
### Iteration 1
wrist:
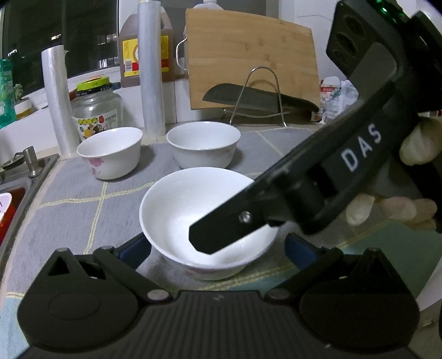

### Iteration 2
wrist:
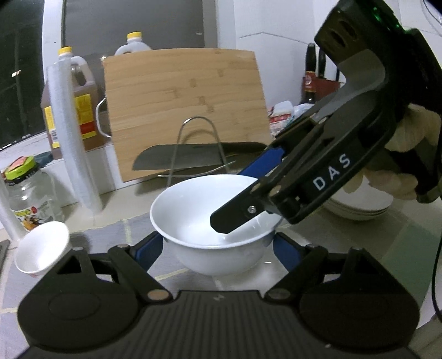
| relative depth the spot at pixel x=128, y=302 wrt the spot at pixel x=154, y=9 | -354 mm. |
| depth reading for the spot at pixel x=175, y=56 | 365 mm. |
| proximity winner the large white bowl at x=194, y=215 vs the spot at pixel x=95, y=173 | The large white bowl at x=194, y=215. |
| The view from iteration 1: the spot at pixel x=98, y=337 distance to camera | 33 mm. |
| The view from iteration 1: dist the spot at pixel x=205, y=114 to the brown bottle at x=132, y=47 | 260 mm. |
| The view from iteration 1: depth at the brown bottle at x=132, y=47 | 377 mm. |
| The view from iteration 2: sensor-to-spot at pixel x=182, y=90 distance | 380 mm. |
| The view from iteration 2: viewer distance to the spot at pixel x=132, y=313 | 45 mm. |
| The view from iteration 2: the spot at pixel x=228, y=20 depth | 489 mm. |
